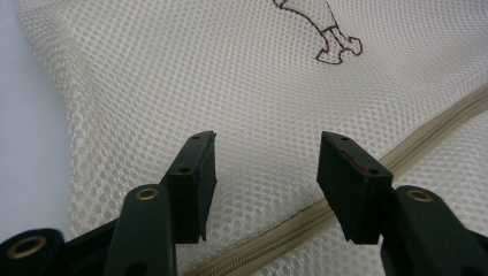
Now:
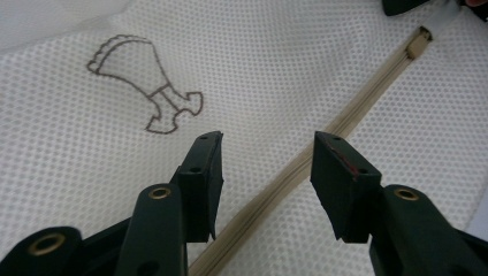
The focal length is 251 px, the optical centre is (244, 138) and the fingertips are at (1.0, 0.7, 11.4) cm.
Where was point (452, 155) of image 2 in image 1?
out of view
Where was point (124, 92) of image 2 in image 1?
[302, 25]
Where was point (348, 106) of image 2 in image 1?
out of view
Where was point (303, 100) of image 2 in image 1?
[466, 50]
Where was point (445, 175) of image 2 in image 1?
out of view
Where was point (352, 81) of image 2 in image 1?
out of view
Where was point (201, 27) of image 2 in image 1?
out of view
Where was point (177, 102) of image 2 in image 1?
[343, 42]
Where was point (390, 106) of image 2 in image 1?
out of view
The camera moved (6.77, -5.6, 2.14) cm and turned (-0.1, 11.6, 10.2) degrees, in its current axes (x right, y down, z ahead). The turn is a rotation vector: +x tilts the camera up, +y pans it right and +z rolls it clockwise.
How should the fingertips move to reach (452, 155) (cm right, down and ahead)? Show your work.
Match in image 1: out of view, so can't triangulate
Depth by eye ≈ 16.1 cm
Right of the camera ≈ 13.6 cm
Down from the camera ≈ 1.1 cm
Offset = (right, down, depth) - fingertips = (13.6, 1.1, 16.1) - (1.0, 0.7, 11.4) = (12.6, 0.4, 4.7) cm
Would the fingertips close on that exact spot? no
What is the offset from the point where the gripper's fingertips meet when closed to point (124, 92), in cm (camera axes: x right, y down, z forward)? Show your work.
Match in image 1: (302, 25)
Lens distortion: small
Without the rotation = (302, 25) rotated by (0.1, -11.6, -10.2) degrees = (230, 23)
Disparity in x = 230 - 124 = 106 px
Pixels from centre = 230 - 244 = -14 px
Depth = (focal length × move right - pixels from centre × move ahead) / disparity = (251 × 6.77 - (-14) × 2.14) / 106 = (1699.27 - (-29.96)) / 106 = 1729.23 / 106 = 16.3 cm
Right of the camera = (x - centre x) × depth / focal length = (124 - 244) × 16.3 / 251 = -7.8 cm
Down from the camera = (y - centre y) × depth / focal length = (92 - 138) × 16.3 / 251 = -3.0 cm
Offset = (right, down, depth) - fingertips = (-7.8, -3.0, 16.3) - (1.0, 0.7, 11.4) = (-8.8, -3.7, 4.9) cm
Would the fingertips close on that exact spot? no
